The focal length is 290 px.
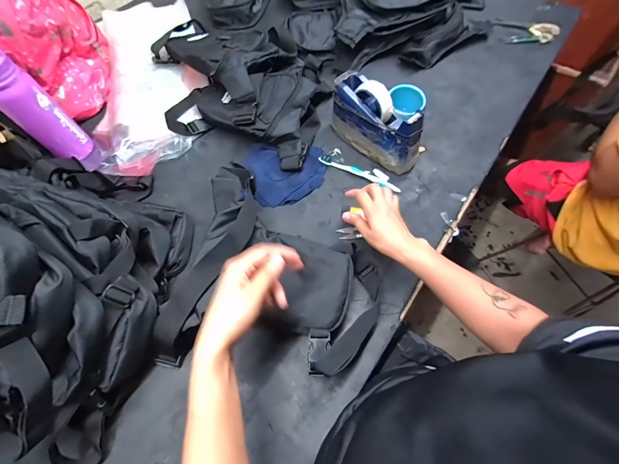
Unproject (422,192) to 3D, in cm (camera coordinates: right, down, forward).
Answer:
(22.3, -7.8, 56.7)

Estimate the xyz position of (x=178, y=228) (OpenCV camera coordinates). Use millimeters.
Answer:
(-240, -6, 526)

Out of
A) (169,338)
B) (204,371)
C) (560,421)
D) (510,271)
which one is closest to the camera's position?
(560,421)

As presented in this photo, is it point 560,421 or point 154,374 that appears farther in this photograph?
point 154,374

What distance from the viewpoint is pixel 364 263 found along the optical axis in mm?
492

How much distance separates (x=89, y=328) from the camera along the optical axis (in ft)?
1.105

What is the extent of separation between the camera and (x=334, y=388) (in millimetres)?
420

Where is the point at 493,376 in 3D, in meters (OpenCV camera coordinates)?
(0.147, 0.115, 0.229)

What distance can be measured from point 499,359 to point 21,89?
2.652 ft

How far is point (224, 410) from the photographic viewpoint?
27.5 centimetres

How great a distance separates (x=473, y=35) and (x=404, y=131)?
1.639 feet

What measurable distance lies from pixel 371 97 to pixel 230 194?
0.322m

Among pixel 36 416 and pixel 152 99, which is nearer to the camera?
pixel 36 416

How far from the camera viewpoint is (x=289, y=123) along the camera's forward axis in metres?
0.600

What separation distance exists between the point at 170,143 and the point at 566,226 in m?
0.982

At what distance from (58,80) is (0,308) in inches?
23.13

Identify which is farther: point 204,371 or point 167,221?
point 167,221

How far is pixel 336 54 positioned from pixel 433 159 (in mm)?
394

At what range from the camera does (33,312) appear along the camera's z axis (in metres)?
0.303

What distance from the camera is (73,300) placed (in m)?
0.335

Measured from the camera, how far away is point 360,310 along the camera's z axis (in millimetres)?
471

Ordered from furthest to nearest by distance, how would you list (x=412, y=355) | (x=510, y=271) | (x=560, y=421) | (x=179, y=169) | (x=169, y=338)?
(x=510, y=271) > (x=179, y=169) > (x=412, y=355) > (x=169, y=338) > (x=560, y=421)

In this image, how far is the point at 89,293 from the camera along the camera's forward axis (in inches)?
13.88
